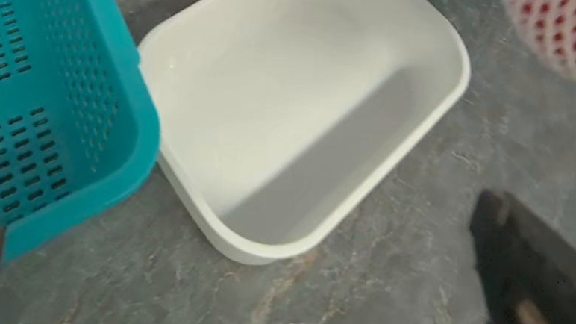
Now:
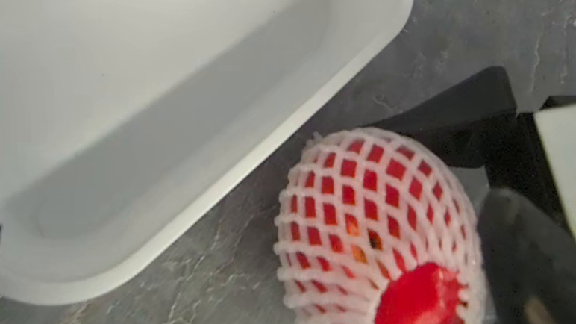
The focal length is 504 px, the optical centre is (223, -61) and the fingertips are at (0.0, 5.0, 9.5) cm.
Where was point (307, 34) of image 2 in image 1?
[397, 105]
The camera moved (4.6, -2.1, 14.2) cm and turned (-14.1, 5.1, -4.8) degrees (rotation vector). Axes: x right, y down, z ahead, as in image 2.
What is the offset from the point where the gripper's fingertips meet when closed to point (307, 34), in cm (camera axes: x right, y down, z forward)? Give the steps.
Match in image 1: (397, 105)
Lens distortion: small, but non-square pixels can throw off triangulation
Estimated depth ≈ 30.9 cm
Right of the camera ≈ 5.1 cm
Down from the camera ≈ 5.5 cm
Offset = (right, down, depth) - fingertips = (5.1, 5.5, 30.9) - (0.0, 5.0, 9.5) = (5.1, 0.5, 21.4) cm
Between the fingers? no
